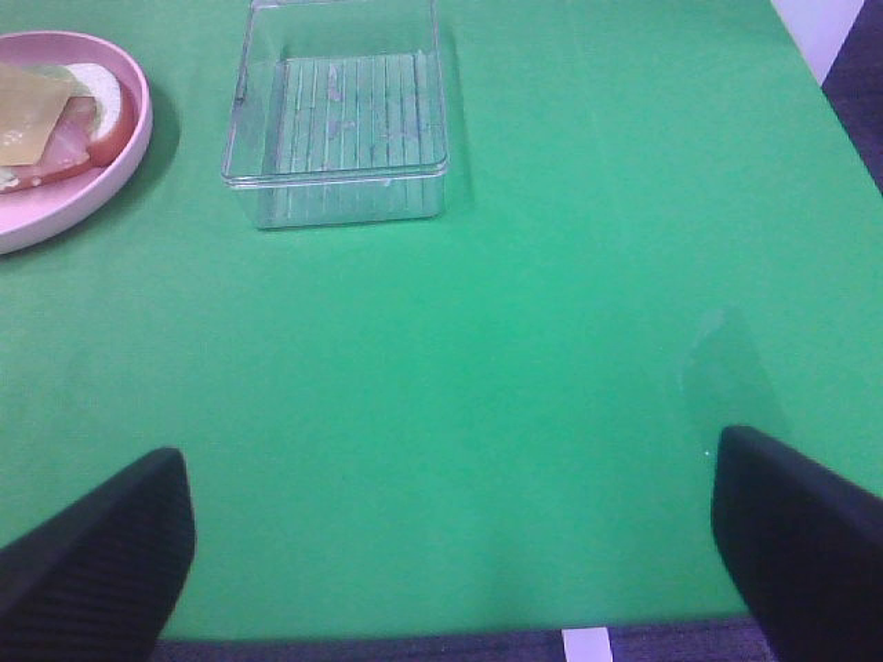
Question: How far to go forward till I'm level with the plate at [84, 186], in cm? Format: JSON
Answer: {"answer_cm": 35.2}

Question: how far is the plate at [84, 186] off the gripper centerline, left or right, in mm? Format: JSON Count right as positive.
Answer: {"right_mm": -223}

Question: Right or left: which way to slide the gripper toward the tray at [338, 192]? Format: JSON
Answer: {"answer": "left"}

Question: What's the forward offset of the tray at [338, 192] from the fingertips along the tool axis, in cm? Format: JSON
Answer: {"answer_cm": 31.0}

